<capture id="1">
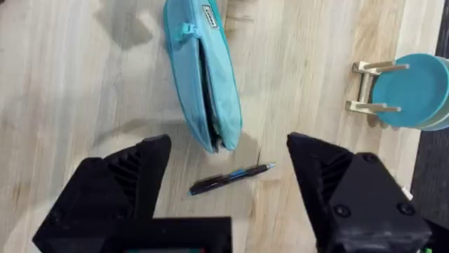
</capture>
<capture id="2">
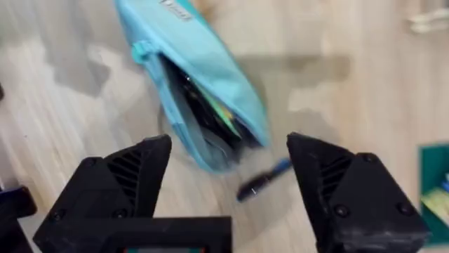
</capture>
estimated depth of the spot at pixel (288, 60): 319 mm
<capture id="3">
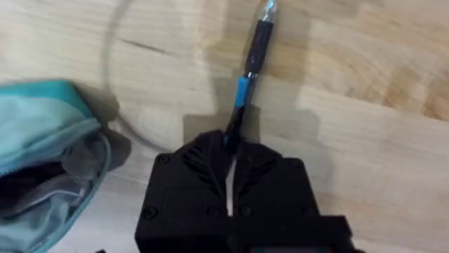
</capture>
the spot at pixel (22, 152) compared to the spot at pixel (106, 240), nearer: the spot at pixel (22, 152)
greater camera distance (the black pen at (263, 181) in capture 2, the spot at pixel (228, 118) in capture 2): the black pen at (263, 181) in capture 2
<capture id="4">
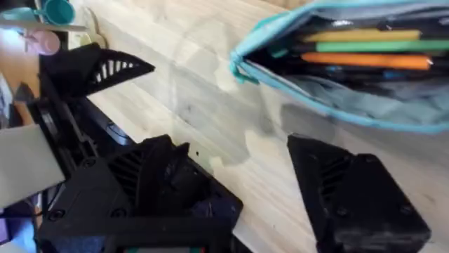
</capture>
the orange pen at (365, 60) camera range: 232 mm
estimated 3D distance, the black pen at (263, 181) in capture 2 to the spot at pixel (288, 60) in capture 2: 164 mm
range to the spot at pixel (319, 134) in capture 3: 208 mm
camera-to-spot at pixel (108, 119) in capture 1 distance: 368 mm
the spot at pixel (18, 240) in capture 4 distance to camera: 1728 mm
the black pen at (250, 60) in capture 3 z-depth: 183 mm
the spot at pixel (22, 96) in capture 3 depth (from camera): 159 mm
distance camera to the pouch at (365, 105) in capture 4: 217 mm
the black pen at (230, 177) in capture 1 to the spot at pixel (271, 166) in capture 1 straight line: 73 mm
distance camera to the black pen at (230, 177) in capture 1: 407 mm
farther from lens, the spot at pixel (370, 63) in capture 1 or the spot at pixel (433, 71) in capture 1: the spot at pixel (370, 63) in capture 1
